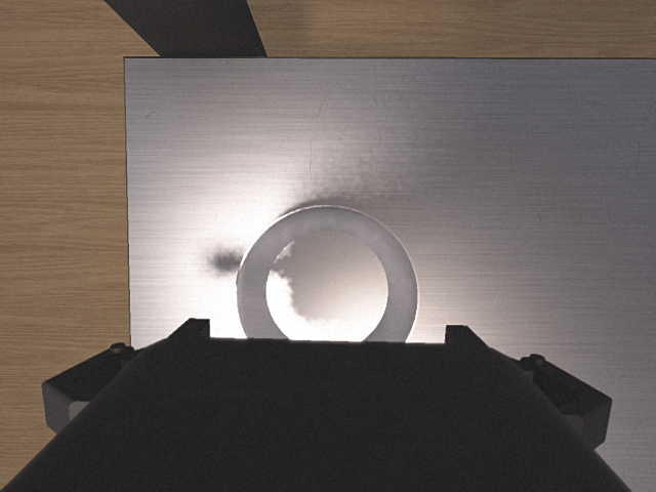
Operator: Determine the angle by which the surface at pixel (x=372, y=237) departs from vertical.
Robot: 38°
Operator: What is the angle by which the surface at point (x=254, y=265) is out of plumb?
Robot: 34°
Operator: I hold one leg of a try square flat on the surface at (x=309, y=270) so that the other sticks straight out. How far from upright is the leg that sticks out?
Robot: 0°
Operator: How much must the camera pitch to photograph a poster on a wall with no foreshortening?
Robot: 87°
